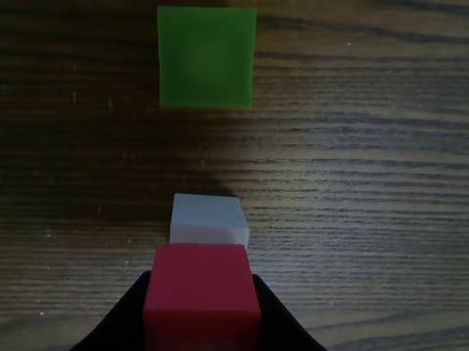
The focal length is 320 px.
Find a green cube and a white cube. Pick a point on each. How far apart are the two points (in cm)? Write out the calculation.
Green cube: pixel (205, 58), depth ≈ 8.3 cm
White cube: pixel (208, 221), depth ≈ 10.6 cm
Offset across the image ≈ 4.6 cm
Depth offset = 10.6 - 8.3 = 2.3 cm
Distance = √(offset across the image² + depth offset²) = √(4.6² + 2.3²) = 5.1 cm
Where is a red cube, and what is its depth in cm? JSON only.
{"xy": [201, 292], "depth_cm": 7.7}
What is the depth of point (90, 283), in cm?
13.9
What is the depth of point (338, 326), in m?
0.150
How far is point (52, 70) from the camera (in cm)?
11.1
